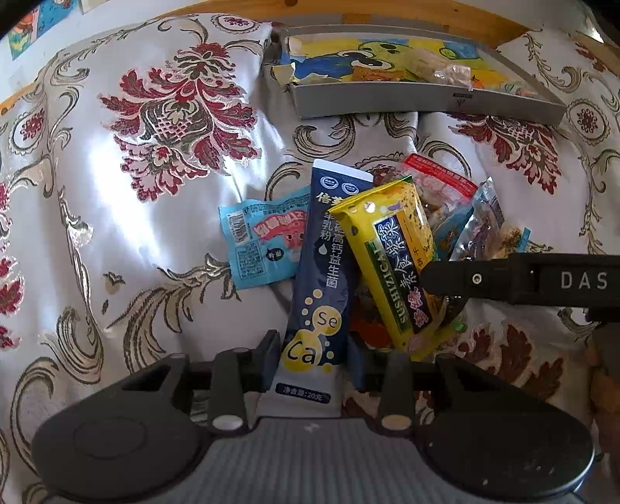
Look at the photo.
Q: How far away from the viewer does the grey tray at [388, 103] sit?
A: 23.5 cm
Q: What's the distance to pixel [142, 376] from the camera position?
A: 7.5 cm
Q: Where in the image can you see the floral cloth?
A: [116, 240]
Q: Say which is nearer to the lens: the yellow packet at [391, 264] or pixel [276, 131].
A: the yellow packet at [391, 264]
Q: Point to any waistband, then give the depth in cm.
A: not visible
